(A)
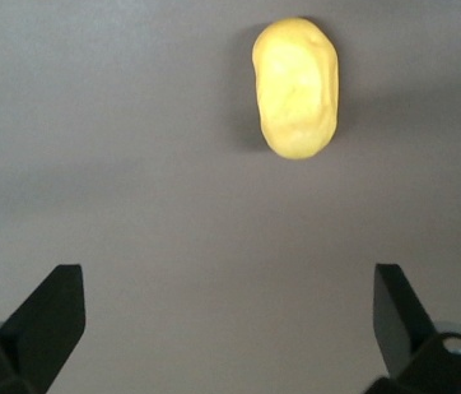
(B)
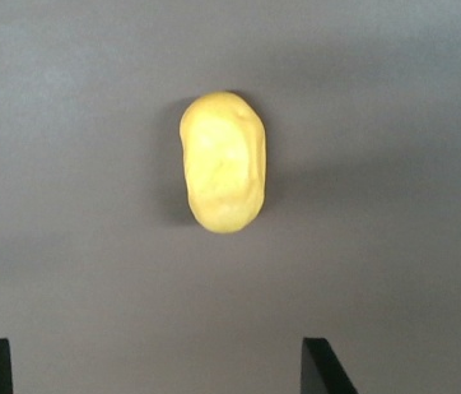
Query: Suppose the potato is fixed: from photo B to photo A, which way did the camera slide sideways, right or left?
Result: left
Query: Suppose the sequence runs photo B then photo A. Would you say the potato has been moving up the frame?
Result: yes
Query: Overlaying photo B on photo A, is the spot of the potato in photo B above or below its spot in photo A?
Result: below
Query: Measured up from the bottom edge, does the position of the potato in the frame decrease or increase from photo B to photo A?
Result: increase
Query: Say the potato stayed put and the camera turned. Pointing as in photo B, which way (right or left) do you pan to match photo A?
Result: left
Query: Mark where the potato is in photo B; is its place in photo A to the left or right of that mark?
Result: right
